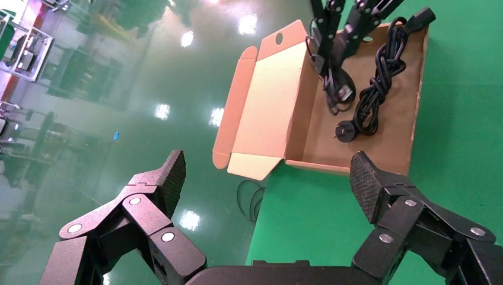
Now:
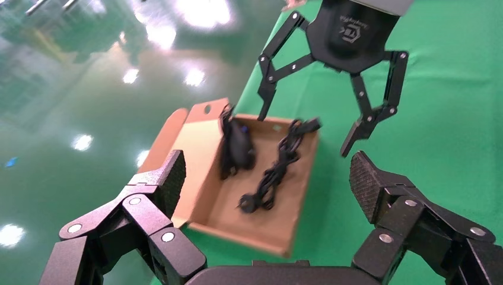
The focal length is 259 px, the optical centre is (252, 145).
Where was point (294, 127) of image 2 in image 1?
[395, 29]
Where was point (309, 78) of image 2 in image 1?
out of view
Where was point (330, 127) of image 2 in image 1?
[442, 21]
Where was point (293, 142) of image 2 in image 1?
[395, 49]
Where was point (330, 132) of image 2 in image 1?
[444, 26]
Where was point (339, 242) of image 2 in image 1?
[477, 157]
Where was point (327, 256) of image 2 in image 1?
[461, 176]
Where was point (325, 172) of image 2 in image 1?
[442, 77]
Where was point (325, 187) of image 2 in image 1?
[446, 96]
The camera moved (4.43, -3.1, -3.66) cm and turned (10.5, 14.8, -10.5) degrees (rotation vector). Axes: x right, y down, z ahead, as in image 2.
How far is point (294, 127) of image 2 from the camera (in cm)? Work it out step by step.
In image 1: (395, 29)
Lens distortion: small
Corrected for the turn = (395, 29) rotated by (-10.5, -14.8, 10.5) degrees = (324, 108)
Shift in x = 324 - 294 = 30 px
Pixels from centre = 324 - 252 = 72 px
Depth = (focal length · move right - pixels from centre · move ahead) / shift = (259 · 4.43 - 72 · (-3.66)) / 30 = (1147.37 - (-263.52)) / 30 = 1410.89 / 30 = 47.0 cm
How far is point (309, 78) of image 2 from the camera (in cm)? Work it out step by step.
In image 1: out of view, so can't triangulate
Depth by eye ≈ 60.8 cm
